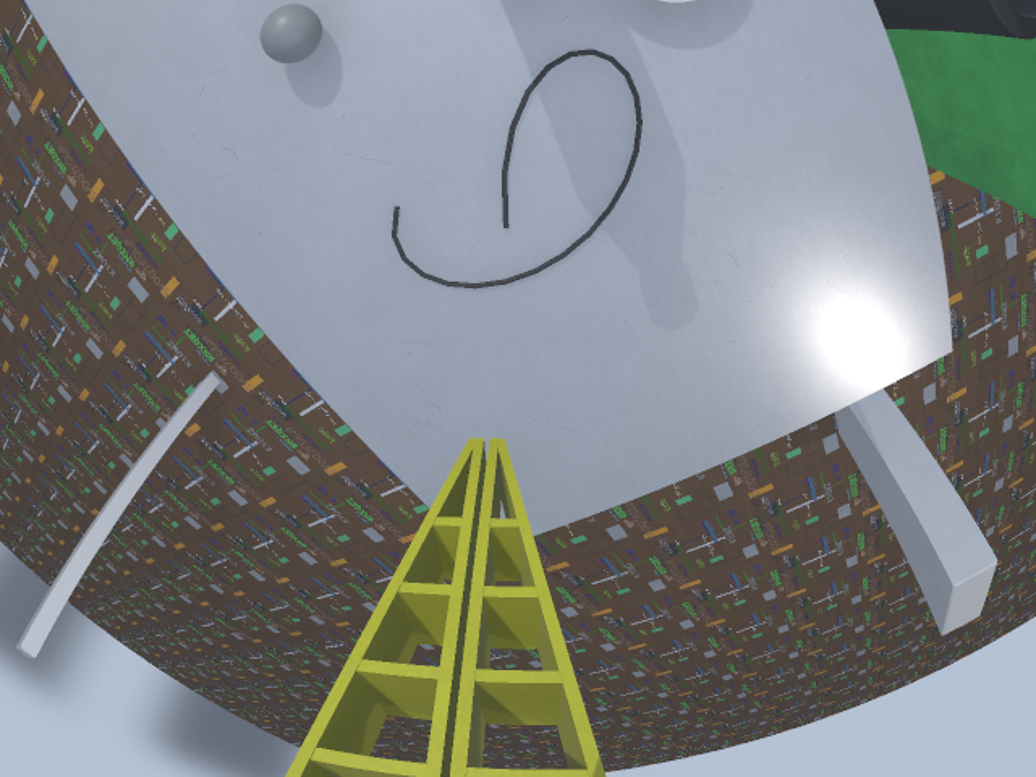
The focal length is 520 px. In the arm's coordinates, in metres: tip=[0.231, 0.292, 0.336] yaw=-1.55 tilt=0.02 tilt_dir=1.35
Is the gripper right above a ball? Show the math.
Ball: at (290, 33)
Spot straight below the gripper: (532, 168)
Gap right in the image ≈ -0.148 m
Gap up in the image ≈ 0.111 m
Image right, in the arm's axes = (cos(yaw), sin(yaw)) = (cos(-1.55), sin(-1.55)) = (0.021, -1.000)
Image up, in the arm's axes = (-sin(yaw), cos(yaw)) = (1.000, 0.021)
Move = gap right × image right + gap up × image up = -0.148 × (0.021, -1.000) + 0.111 × (1.000, 0.021) = (0.108, 0.150) m
Goal = tip + move = (0.231, 0.292) + (0.108, 0.150) = (0.339, 0.442) m
Length of the move = √(0.108² + 0.150²) = 0.185 m
Lined up (within 0.02 m)? 0.185 ≥ 0.02, so no
